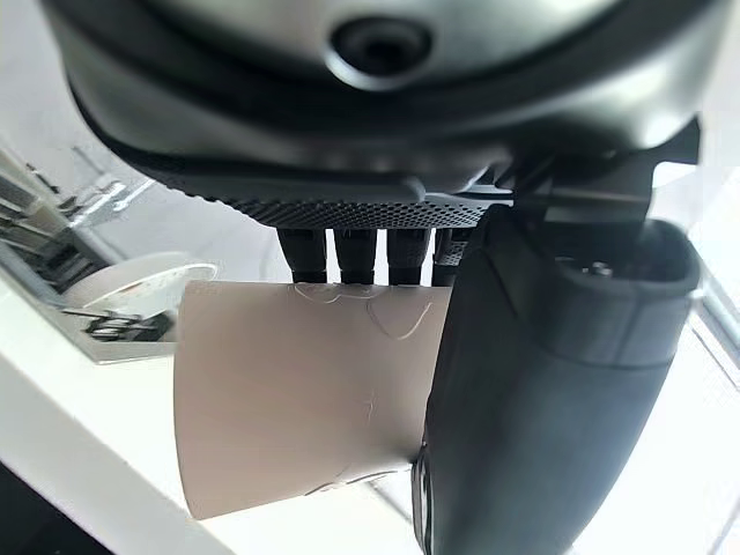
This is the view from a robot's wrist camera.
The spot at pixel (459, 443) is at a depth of eighty-three millimetres.
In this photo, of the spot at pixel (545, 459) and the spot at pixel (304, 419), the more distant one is the spot at pixel (304, 419).
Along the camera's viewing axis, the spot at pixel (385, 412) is one hundred twenty millimetres out.
